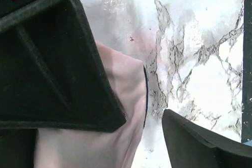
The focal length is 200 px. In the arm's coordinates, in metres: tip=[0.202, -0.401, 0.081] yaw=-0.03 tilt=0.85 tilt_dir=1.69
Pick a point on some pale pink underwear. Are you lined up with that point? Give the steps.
Pale pink underwear: pixel (101, 167)
Spot straight below the gripper: (104, 114)
Offset right in the image ~ 0.007 m
Offset up in the image ~ -0.025 m
Image right, in the arm's axes = (cos(yaw), sin(yaw)) = (cos(-0.03), sin(-0.03)) = (1.000, -0.030)
Image up, in the arm's axes = (-sin(yaw), cos(yaw)) = (0.030, 1.000)
Move = offset right * image right + offset up * image up = 0.007 * (1.000, -0.030) + (-0.025) * (0.030, 1.000) = (0.006, -0.025) m
New position = tip + move = (0.202, -0.401) + (0.006, -0.025) = (0.208, -0.426) m
Length of the move = sqrt(0.006**2 + (-0.025)**2) = 0.026 m
Lined up (within 0.02 m)? 0.026 >= 0.02, so no
